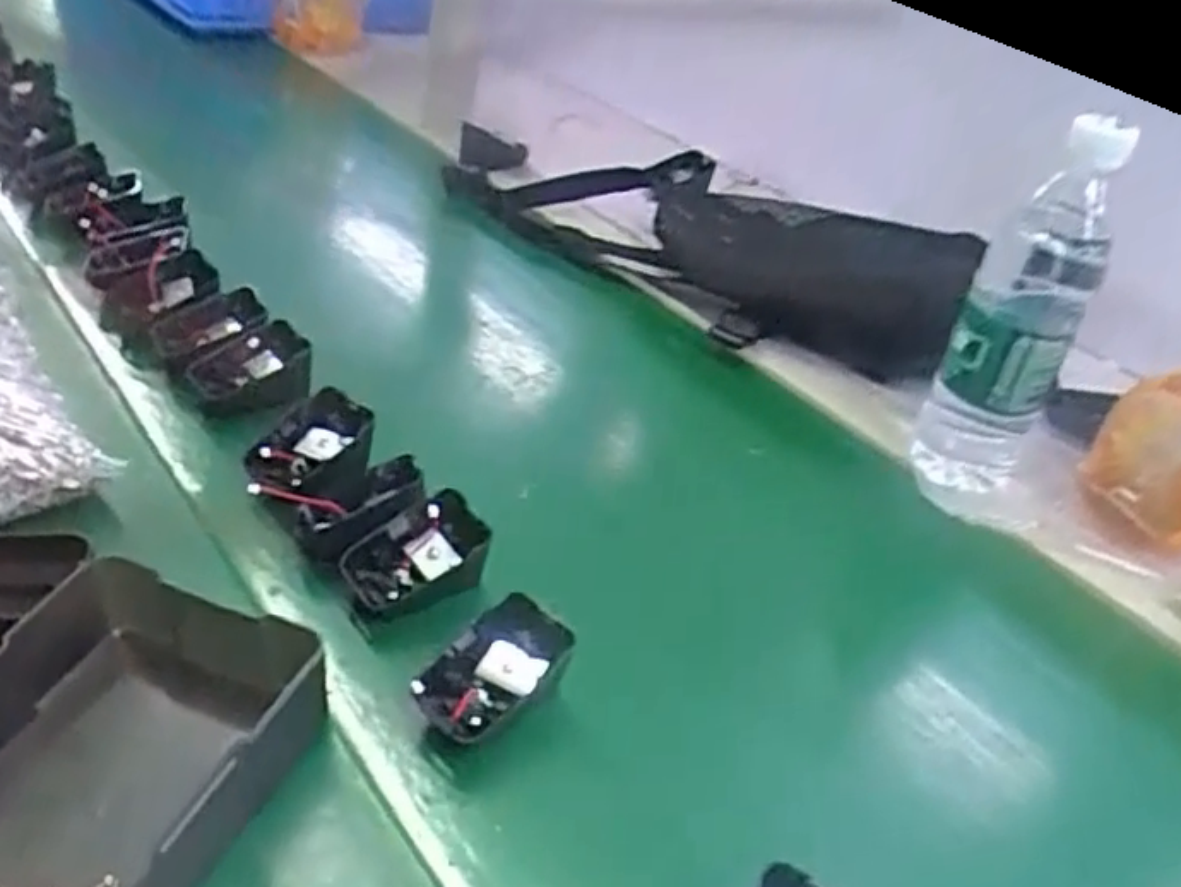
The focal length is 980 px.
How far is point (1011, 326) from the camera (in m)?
0.55
